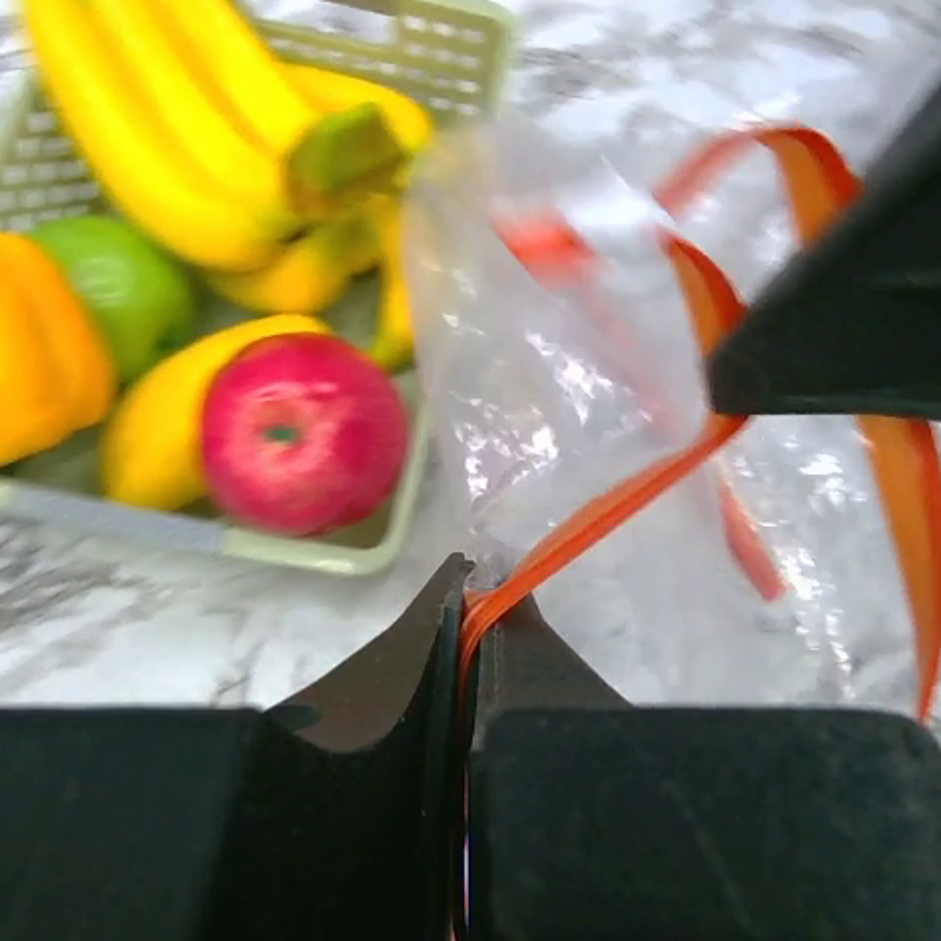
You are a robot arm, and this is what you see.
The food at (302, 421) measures 2.8 in across.
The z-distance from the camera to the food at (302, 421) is 10.5 in.
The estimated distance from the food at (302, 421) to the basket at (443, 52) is 9.9 in.
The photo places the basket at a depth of 16.1 in.
